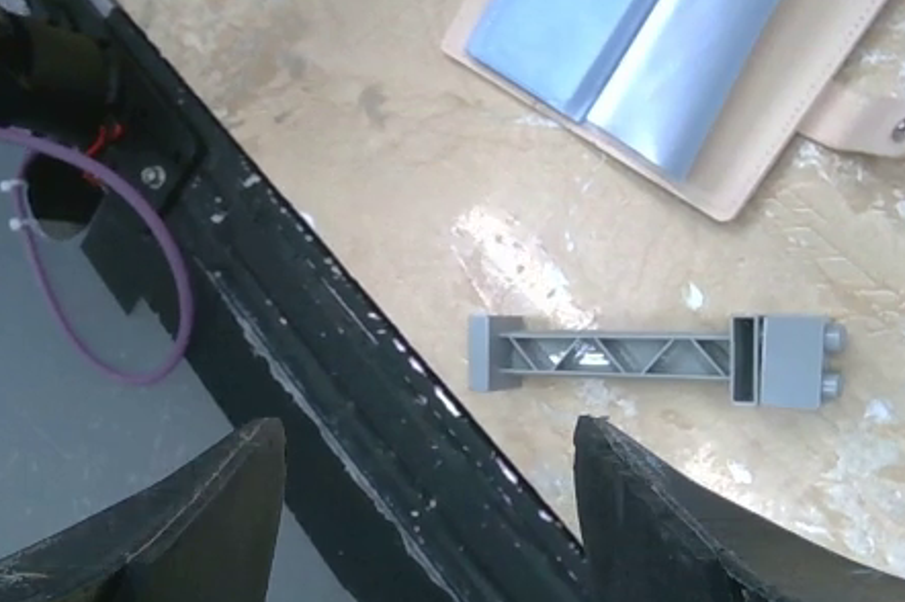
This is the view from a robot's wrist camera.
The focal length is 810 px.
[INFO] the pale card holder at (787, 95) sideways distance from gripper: right: 5.1 in
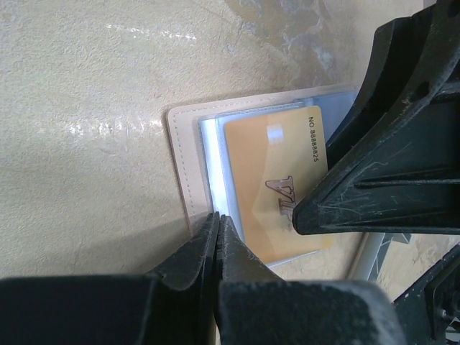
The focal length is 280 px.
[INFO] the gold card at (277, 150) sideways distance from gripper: right: 1.2 in
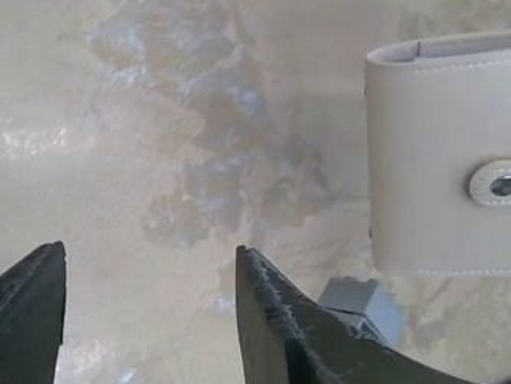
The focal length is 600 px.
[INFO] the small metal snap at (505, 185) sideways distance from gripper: right: 5.2 in
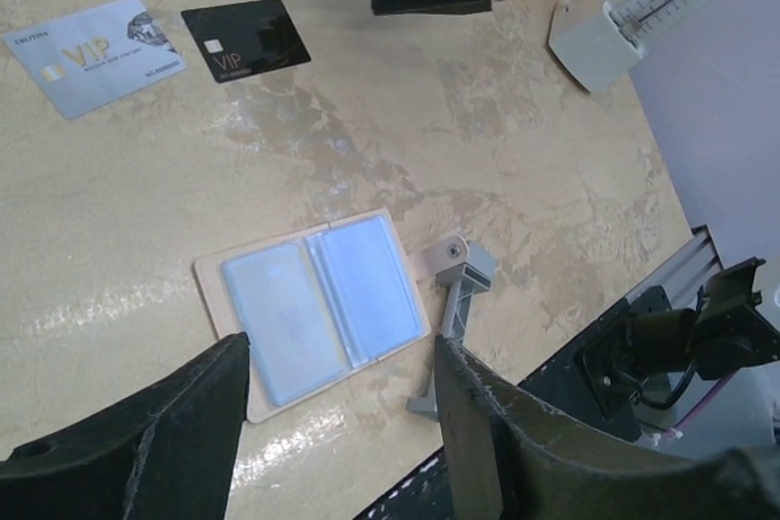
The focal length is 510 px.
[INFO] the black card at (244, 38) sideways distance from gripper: left: 3.0 in
